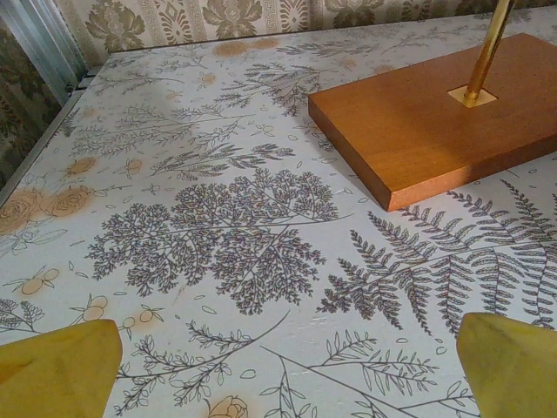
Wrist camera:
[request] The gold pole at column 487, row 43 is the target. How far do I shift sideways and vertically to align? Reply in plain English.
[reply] 13.2 centimeters to the right and 7.3 centimeters up.
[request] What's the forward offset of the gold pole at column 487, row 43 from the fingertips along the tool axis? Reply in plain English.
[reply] 17.4 centimeters forward.
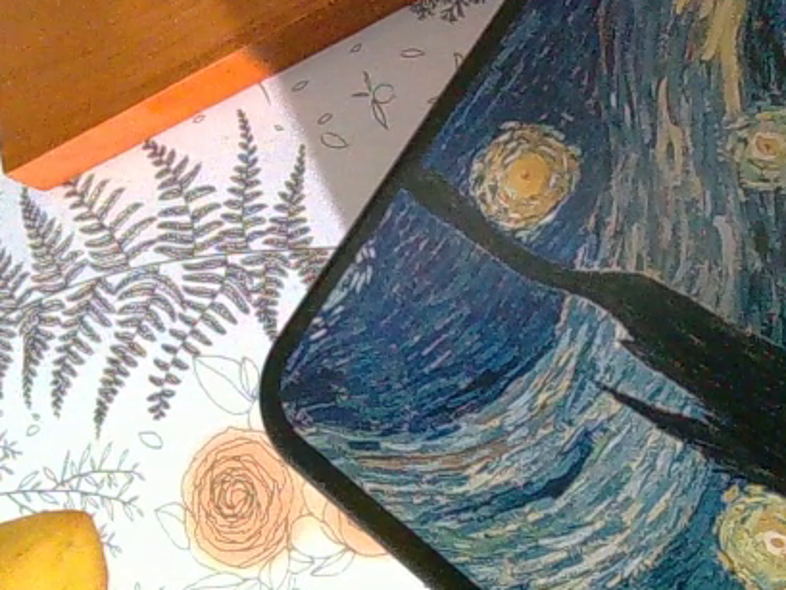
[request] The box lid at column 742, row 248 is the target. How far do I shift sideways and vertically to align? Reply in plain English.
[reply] 4.0 centimeters to the right and 2.6 centimeters up.
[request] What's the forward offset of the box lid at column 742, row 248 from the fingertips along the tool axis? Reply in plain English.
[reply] 3.2 centimeters forward.
